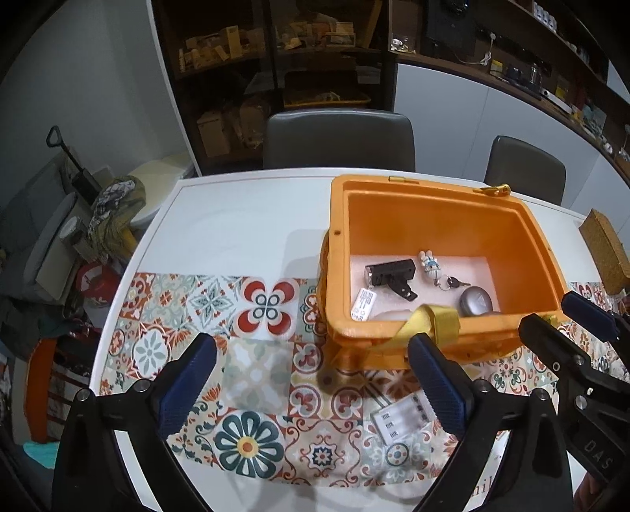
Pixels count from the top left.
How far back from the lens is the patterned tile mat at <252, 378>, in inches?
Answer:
11.3
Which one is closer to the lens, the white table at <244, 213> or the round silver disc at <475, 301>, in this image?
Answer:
round silver disc
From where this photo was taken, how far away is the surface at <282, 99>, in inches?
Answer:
32.6
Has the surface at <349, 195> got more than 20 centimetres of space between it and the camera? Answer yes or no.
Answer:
Yes
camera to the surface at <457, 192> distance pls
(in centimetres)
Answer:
25.8
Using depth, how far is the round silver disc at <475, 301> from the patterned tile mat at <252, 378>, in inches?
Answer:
12.7
